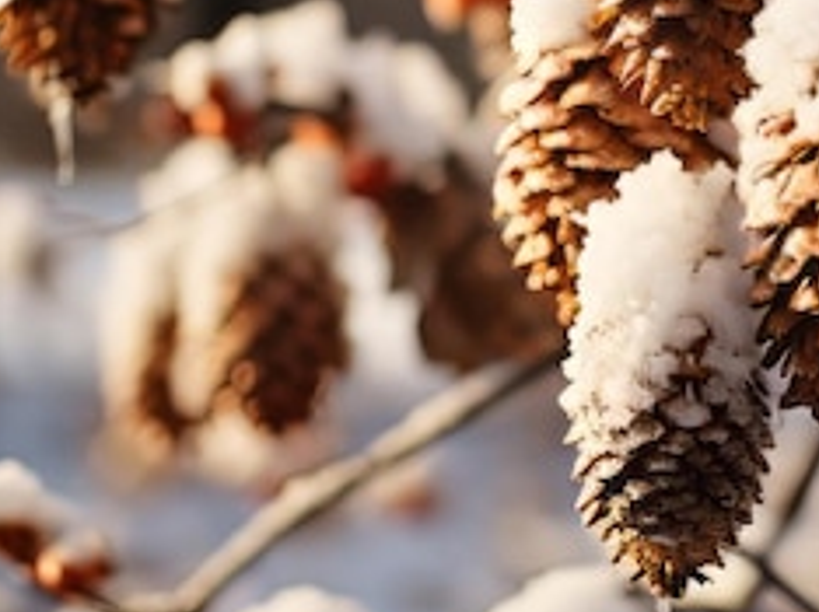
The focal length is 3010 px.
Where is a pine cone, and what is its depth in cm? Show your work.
Pixel: (666, 375)
Endpoints: (663, 155), (670, 596)
Apparent size = √((670 - 663)² + (596 - 155)²) = 441 px
True size ≈ 5.6 cm
Depth = focal length × true size / apparent size = 3010 × 5.6 / 441 = 38.2 cm
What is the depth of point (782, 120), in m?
0.371
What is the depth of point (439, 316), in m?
0.587
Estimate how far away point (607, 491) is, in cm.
38.2
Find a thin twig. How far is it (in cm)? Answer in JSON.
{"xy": [341, 484], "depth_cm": 53.2}
